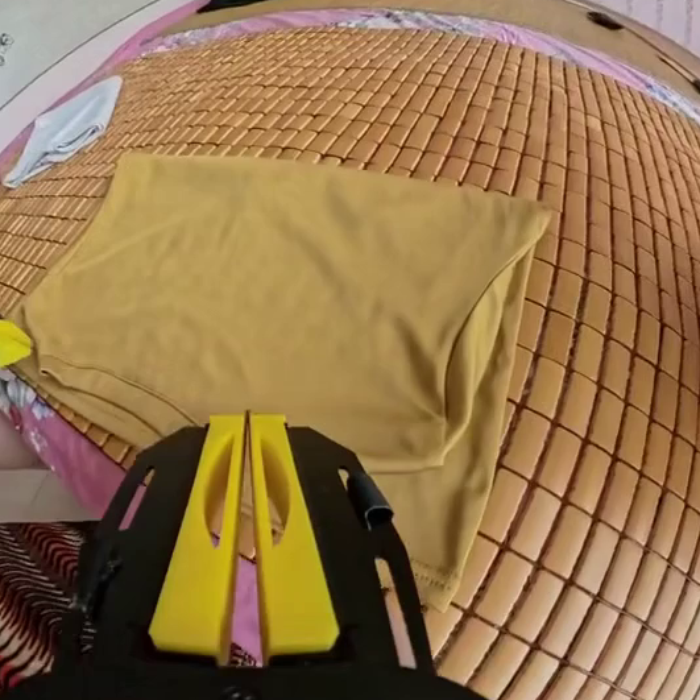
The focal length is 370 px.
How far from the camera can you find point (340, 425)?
242 millimetres

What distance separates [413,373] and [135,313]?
25.0cm

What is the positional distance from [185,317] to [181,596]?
27.8 cm

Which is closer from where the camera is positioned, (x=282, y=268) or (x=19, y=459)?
(x=282, y=268)

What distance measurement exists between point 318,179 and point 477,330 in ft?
0.742

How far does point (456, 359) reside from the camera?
243mm

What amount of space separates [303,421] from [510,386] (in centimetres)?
14.5

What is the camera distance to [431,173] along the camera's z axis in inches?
14.76

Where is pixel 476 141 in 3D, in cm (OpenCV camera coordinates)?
(15.9, -24.3, 40.4)

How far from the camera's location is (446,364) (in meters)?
0.247

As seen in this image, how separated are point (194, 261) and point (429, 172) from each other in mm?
257

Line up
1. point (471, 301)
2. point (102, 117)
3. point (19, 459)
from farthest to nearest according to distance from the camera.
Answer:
point (102, 117) → point (19, 459) → point (471, 301)

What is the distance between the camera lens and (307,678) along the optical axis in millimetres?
40

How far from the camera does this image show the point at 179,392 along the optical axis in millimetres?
260

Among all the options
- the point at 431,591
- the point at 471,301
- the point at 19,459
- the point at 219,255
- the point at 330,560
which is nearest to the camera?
the point at 330,560

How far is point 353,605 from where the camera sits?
0.192ft

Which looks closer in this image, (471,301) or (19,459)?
(471,301)

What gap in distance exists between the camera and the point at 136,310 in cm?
30.6

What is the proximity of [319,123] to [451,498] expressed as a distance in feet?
1.483

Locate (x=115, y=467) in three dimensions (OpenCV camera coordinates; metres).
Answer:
(-0.180, 0.088, 0.236)

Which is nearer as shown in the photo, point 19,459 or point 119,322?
point 119,322

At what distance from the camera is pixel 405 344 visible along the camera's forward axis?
0.878 feet

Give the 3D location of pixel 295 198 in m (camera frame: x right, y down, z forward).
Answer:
(-0.047, -0.152, 0.358)
